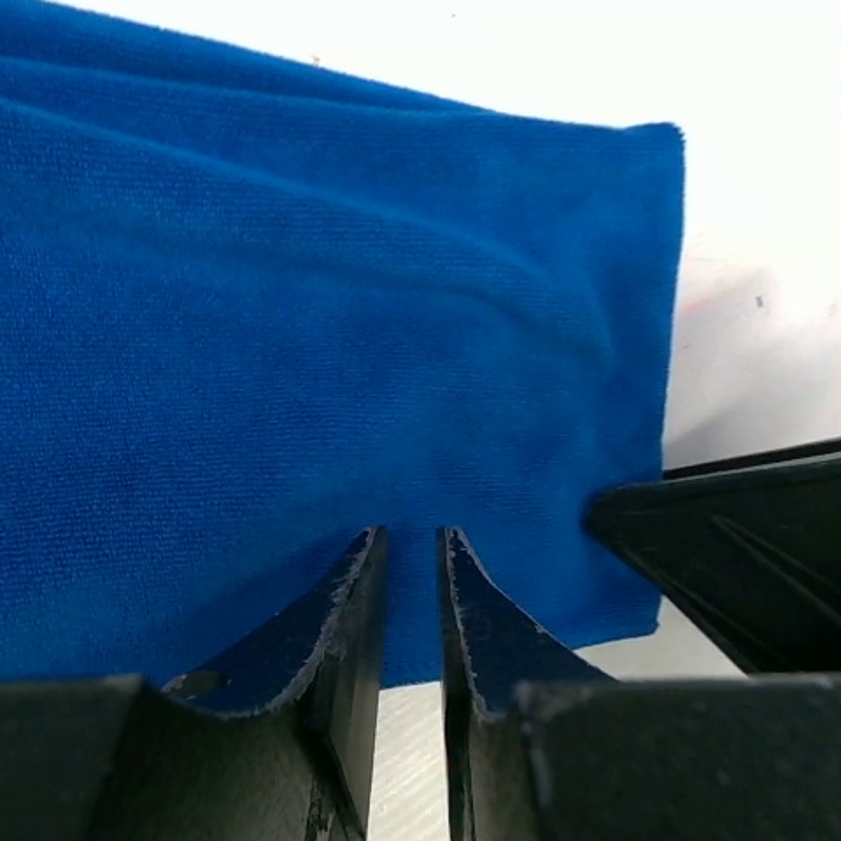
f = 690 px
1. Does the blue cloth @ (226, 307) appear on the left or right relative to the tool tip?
left
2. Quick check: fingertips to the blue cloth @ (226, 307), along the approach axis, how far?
3 cm
